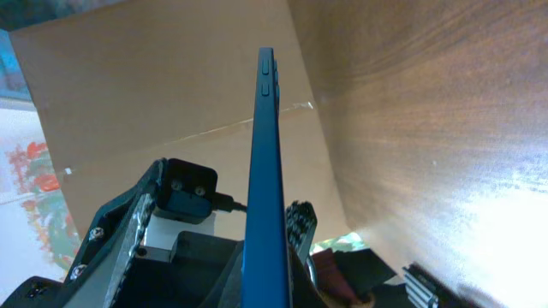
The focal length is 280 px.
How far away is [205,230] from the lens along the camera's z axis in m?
0.223

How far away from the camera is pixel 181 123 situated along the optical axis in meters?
0.781

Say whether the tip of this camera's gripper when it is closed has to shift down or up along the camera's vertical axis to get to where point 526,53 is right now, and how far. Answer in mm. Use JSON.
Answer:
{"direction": "up", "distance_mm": 107}

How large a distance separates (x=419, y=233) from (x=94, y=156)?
822mm

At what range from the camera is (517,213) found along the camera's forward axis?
9.57 inches

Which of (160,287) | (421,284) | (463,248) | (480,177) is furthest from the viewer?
(421,284)

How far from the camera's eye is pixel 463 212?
312 mm

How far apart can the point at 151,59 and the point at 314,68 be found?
448 millimetres

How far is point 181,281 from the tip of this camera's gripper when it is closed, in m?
0.100

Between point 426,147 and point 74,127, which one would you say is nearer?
point 426,147

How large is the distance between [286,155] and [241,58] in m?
0.302

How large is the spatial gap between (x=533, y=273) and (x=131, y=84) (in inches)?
34.06

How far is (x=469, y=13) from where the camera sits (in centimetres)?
23.3

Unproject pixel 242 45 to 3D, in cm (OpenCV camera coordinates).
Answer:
(-8.0, -30.0, 77.1)

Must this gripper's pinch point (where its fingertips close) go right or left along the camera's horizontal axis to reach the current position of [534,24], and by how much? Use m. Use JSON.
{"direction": "right", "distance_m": 0.180}

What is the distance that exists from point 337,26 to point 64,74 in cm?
73.9

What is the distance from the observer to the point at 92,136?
0.779 meters

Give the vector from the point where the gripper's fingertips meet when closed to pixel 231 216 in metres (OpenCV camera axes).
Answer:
(-0.116, 0.150, 0.717)

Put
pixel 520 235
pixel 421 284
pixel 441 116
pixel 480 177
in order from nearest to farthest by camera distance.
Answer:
pixel 520 235
pixel 480 177
pixel 441 116
pixel 421 284

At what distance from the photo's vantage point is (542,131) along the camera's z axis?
0.203m

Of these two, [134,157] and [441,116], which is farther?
[134,157]

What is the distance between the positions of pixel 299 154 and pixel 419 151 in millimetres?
473

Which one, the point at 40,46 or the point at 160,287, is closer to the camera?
the point at 160,287

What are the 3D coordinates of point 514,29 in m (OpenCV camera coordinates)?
(0.178, -0.091, 0.202)

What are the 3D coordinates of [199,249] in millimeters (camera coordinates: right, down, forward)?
(-47, 62, 180)

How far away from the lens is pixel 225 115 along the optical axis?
2.574 ft

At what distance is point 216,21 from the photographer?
76.3cm
